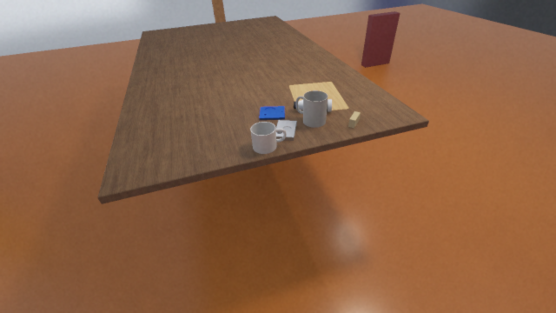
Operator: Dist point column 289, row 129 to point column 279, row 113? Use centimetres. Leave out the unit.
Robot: 12.0
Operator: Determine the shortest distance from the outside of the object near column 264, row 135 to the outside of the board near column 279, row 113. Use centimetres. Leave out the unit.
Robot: 12.7
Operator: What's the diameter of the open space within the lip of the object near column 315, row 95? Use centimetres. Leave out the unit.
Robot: 8.2
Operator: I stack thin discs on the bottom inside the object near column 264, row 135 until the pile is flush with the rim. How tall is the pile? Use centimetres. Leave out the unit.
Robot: 6.5
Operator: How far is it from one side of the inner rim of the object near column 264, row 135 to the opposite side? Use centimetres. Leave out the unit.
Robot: 7.7
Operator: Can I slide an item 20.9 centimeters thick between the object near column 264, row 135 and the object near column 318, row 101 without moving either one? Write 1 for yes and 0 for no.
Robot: 0
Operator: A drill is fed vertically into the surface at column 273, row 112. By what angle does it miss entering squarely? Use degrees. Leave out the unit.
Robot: 3
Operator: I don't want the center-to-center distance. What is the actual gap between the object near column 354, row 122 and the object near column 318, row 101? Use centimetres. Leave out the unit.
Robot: 8.4
